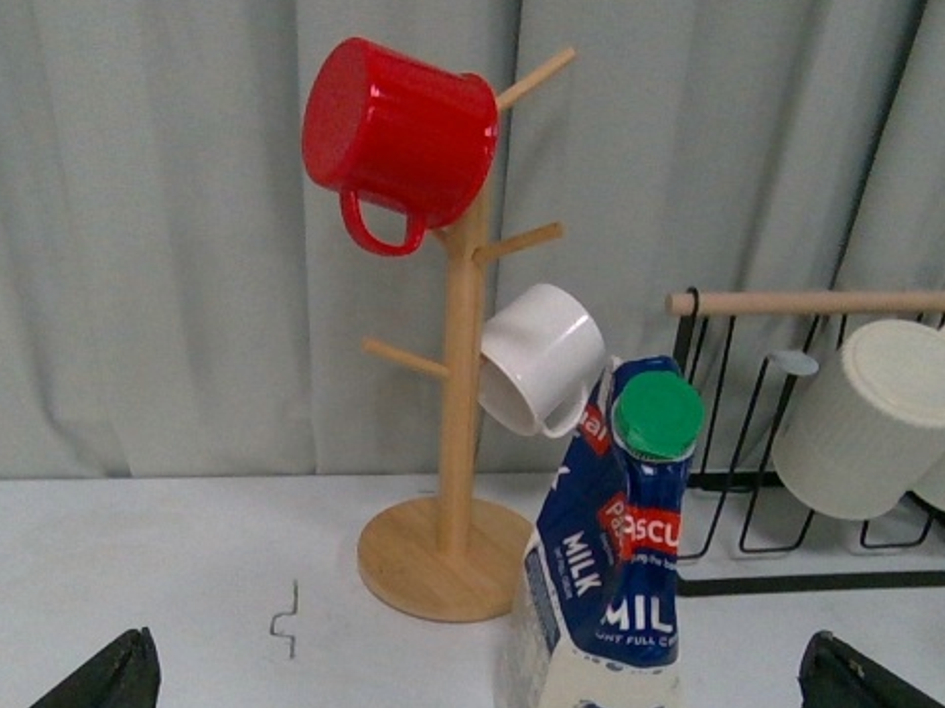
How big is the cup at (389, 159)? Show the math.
Physical size ≈ 8.2 cm
Edge pixels: (361, 248), (421, 64)
Size in the image = √((421 − 361)² + (248 − 64)²) = 194 px
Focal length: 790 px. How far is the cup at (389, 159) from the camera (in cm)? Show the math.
Depth = focal length × physical size ÷ size in the image = 790 × 8.2 ÷ 194 = 33.4 cm
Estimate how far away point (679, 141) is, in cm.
47.1
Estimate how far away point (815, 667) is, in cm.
9.7
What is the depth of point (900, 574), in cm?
50.9
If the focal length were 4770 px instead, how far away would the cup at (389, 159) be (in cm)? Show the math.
Depth = focal length × physical size ÷ size in the image = 4770 × 8.2 ÷ 194 = 201.6 cm
